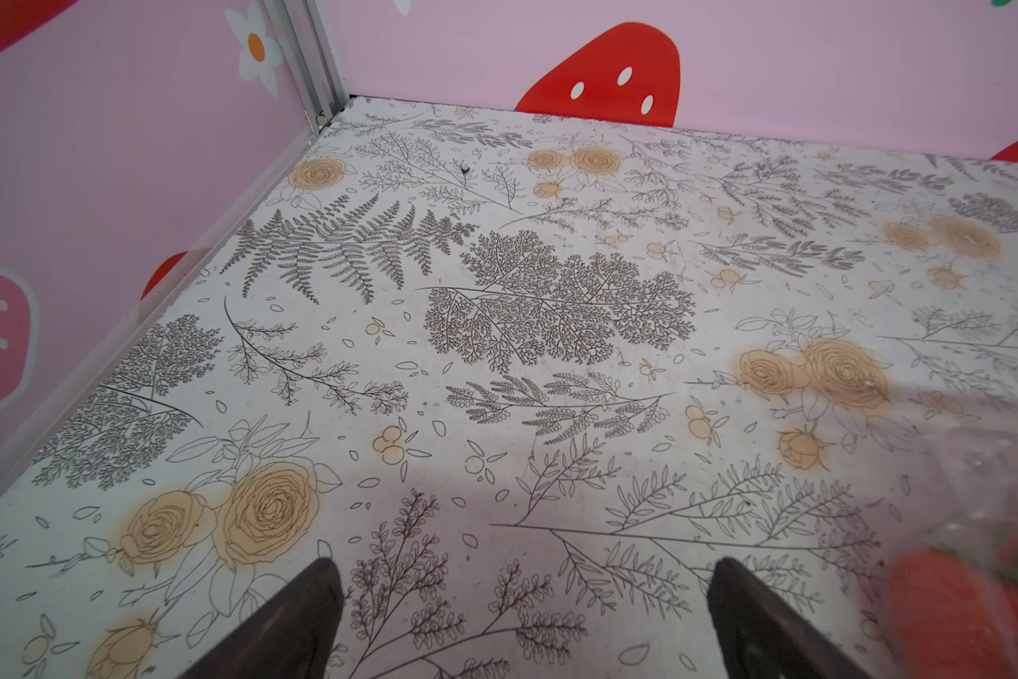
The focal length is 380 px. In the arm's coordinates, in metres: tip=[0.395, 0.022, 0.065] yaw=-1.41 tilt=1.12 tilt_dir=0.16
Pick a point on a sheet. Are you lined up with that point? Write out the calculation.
Sheet: pixel (546, 360)
Where the gripper would land if lowered vertically: (531, 609)
Gap right in the picture ≈ 0.008 m
Gap up in the picture ≈ 0.111 m
Picture right, in the arm's axes = (cos(yaw), sin(yaw)) = (cos(-1.41), sin(-1.41)) = (0.160, -0.987)
Picture up, in the arm's axes = (-sin(yaw), cos(yaw)) = (0.987, 0.160)
Move = gap right × picture right + gap up × picture up = 0.008 × (0.160, -0.987) + 0.111 × (0.987, 0.160) = (0.111, 0.010) m
Target = tip + move = (0.395, 0.022) + (0.111, 0.010) = (0.506, 0.032) m
Distance to move = √(0.111² + 0.010²) = 0.111 m
Lined up (within 0.02 m)? 0.111 ≥ 0.02, so no
